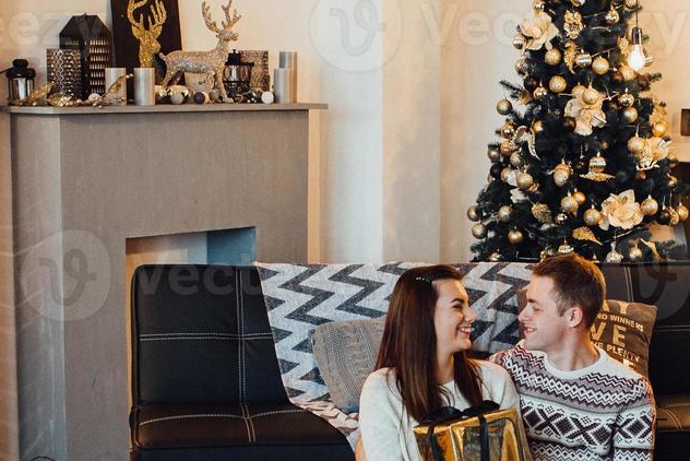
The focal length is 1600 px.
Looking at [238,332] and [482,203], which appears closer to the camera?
[238,332]

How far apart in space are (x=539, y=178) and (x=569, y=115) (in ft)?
0.95

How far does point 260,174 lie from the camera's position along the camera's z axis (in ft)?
20.1

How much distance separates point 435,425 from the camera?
386 centimetres

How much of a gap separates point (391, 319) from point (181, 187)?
208cm

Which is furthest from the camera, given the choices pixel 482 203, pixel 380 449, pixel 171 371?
pixel 482 203

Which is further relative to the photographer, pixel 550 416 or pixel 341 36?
pixel 341 36

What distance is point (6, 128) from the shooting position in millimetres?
5606

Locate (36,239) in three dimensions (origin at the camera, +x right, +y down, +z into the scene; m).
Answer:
(-1.07, 0.03, 5.61)

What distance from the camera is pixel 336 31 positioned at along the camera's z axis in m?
6.53

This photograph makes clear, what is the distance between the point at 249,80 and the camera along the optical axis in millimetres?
6225

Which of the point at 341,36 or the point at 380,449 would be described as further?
the point at 341,36

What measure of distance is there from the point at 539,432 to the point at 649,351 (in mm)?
966

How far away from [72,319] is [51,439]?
441mm

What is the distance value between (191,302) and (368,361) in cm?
60

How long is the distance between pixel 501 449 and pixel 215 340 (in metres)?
1.29

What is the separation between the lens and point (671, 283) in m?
5.11

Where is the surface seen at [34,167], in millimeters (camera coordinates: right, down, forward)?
(-1068, -214, 5598)

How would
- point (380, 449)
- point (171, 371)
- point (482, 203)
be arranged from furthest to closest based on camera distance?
point (482, 203) → point (171, 371) → point (380, 449)

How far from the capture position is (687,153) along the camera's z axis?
6.45m

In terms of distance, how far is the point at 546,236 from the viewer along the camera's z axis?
20.1ft

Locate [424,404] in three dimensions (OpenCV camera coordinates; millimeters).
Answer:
(193, 425, 3885)

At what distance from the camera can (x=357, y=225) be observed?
21.6 ft
